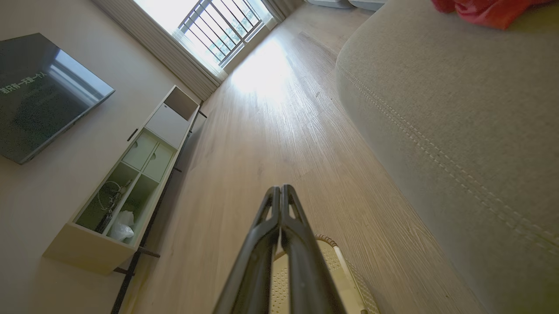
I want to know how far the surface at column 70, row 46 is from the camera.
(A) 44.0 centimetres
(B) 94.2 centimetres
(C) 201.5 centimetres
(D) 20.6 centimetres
C
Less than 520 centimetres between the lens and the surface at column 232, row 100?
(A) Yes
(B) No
A
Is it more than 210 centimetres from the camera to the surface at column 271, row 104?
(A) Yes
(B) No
B
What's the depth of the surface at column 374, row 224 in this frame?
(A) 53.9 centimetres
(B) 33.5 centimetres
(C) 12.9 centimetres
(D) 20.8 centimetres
A
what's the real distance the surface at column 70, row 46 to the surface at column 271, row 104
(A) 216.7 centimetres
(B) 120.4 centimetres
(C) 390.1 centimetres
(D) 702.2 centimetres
A
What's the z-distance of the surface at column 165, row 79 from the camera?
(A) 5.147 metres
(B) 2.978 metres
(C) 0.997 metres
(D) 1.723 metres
B
